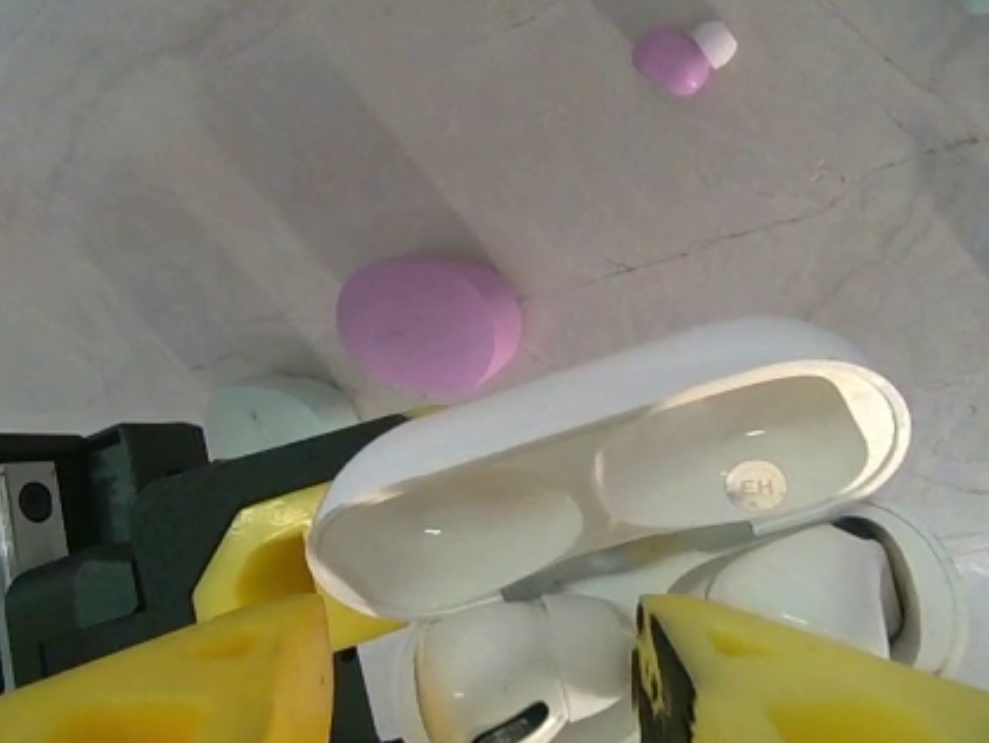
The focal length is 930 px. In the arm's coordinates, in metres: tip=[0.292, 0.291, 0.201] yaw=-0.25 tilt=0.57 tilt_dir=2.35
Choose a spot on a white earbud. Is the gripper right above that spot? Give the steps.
White earbud: at (514, 682)
Going straight down, the gripper lands at: (514, 611)
Offset right in the picture ≈ 0.001 m
Offset up in the picture ≈ -0.007 m
Picture right, in the arm's axes = (cos(yaw), sin(yaw)) = (cos(-0.25), sin(-0.25)) = (0.969, -0.247)
Picture up, in the arm's axes = (-sin(yaw), cos(yaw)) = (0.247, 0.969)
Move = offset right × picture right + offset up × picture up = 0.001 × (0.969, -0.247) + (-0.007) × (0.247, 0.969) = (-0.001, -0.007) m
New position = tip + move = (0.292, 0.291) + (-0.001, -0.007) = (0.291, 0.284) m
Distance to move = √((-0.001)² + (-0.007)²) = 0.007 m
Lined up (within 0.02 m)? 0.007 < 0.02, so yes
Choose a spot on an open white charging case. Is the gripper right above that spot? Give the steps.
Open white charging case: at (739, 434)
Going straight down, the gripper lands at: (514, 611)
Offset right in the picture ≈ 0.022 m
Offset up in the picture ≈ 0.022 m
Picture right, in the arm's axes = (cos(yaw), sin(yaw)) = (cos(-0.25), sin(-0.25)) = (0.969, -0.247)
Picture up, in the arm's axes = (-sin(yaw), cos(yaw)) = (0.247, 0.969)
Move = offset right × picture right + offset up × picture up = 0.022 × (0.969, -0.247) + 0.022 × (0.247, 0.969) = (0.027, 0.016) m
New position = tip + move = (0.292, 0.291) + (0.027, 0.016) = (0.319, 0.307) m
Distance to move = √(0.027² + 0.016²) = 0.031 m
Lined up (within 0.02 m)? 0.031 ≥ 0.02, so no
